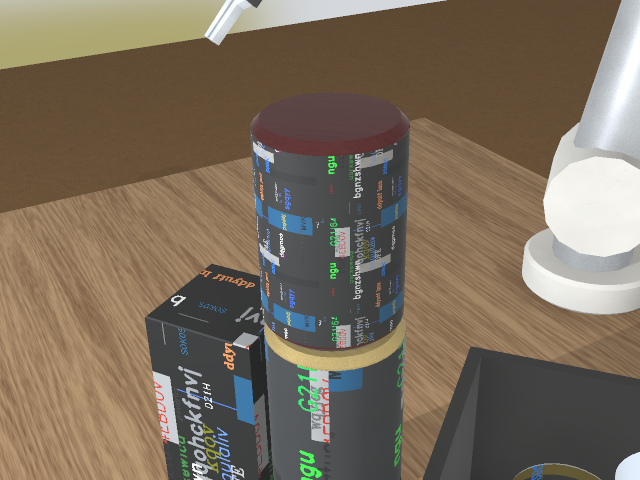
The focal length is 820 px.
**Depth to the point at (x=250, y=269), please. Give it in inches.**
approximately 35.7 in

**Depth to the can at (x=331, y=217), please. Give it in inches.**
approximately 14.2 in

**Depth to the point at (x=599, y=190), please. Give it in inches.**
approximately 30.0 in

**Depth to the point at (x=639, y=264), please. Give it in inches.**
approximately 32.7 in

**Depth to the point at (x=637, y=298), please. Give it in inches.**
approximately 31.8 in

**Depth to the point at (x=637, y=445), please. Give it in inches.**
approximately 21.6 in

